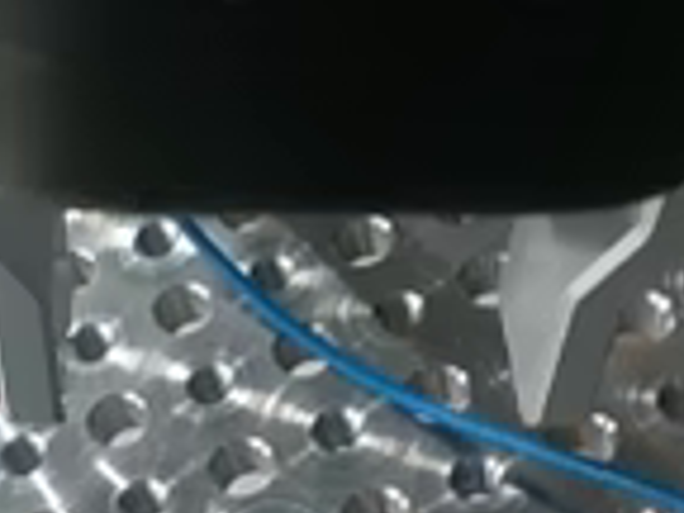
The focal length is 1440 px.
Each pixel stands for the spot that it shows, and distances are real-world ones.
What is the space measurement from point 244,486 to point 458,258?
45 millimetres

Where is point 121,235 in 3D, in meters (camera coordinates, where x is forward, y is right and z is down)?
(0.219, -0.034, -0.003)

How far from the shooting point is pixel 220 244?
0.215m

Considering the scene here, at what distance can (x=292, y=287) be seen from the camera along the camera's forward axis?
0.689 feet

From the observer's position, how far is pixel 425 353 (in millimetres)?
201

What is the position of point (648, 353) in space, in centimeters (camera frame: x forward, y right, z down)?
(19.5, 4.0, 1.3)

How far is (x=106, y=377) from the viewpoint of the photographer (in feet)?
0.674

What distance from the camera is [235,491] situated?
19.3cm

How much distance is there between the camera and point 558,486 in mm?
187

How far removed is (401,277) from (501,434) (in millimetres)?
30

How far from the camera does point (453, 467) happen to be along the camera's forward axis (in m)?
0.191

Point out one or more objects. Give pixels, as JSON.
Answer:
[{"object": "blue cable", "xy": [591, 472]}]

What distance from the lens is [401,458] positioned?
192 millimetres
